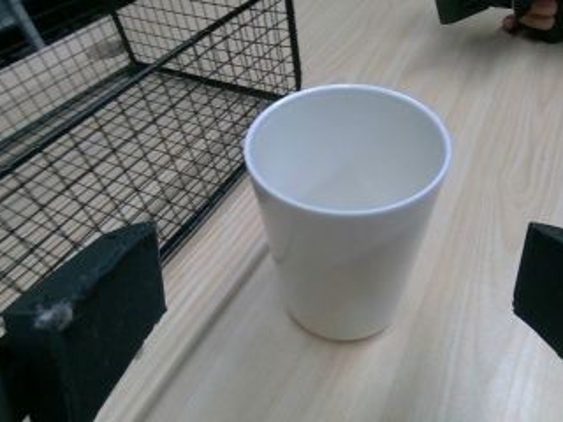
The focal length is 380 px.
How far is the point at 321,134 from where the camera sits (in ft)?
0.558

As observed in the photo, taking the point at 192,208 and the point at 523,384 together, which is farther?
the point at 192,208

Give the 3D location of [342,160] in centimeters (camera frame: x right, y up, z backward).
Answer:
(2.9, 2.4, -18.1)

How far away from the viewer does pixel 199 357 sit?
0.190 metres

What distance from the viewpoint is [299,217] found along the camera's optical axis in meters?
0.118

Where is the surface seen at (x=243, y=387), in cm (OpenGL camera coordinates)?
(-1.7, -8.2, -17.8)

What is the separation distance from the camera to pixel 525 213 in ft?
0.743

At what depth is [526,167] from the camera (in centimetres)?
25.2

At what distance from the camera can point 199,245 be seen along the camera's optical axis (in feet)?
0.785

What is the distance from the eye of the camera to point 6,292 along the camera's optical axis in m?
0.230

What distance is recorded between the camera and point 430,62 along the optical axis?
359 millimetres

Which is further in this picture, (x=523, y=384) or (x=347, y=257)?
(x=523, y=384)

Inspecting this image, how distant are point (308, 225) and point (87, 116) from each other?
0.108m

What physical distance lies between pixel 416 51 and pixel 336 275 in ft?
1.064

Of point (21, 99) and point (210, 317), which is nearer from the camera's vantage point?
point (210, 317)

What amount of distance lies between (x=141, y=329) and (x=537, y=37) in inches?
17.90

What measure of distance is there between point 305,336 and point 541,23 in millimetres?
377

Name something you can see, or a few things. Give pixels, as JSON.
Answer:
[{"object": "white cup", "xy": [349, 206]}]
